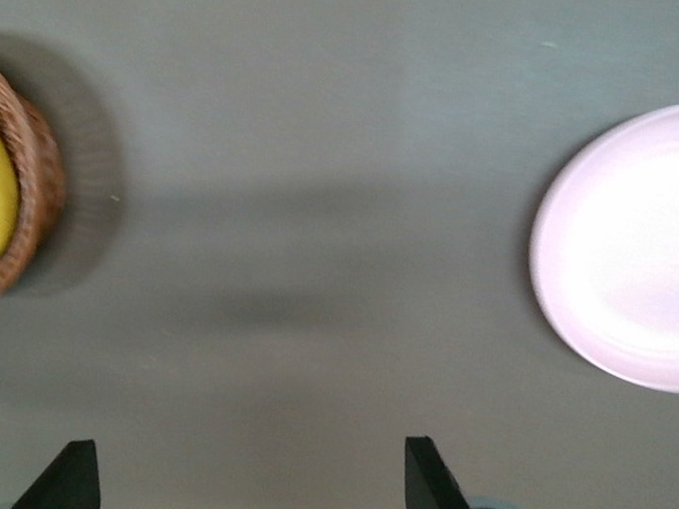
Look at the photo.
Where should a robot be, right or left of the pink plate at (x=623, y=239), to push it away from the side edge of the picture it's nearest?

Right.

For someone looking through this camera's viewfinder, is the pink plate at (x=623, y=239) on their left or right?

Right.

